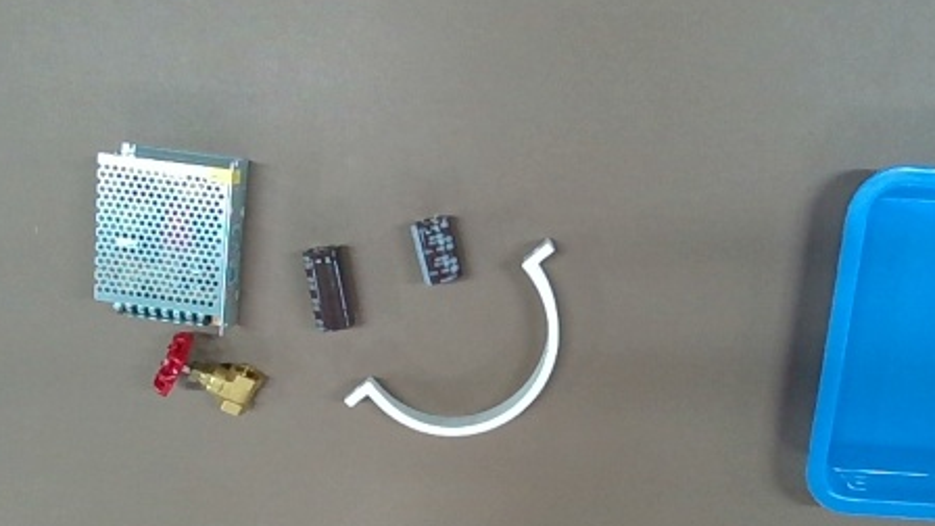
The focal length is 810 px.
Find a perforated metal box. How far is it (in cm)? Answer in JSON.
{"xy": [168, 203], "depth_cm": 58.2}
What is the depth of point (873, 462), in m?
0.64
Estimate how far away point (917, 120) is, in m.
0.58
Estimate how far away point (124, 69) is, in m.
0.60
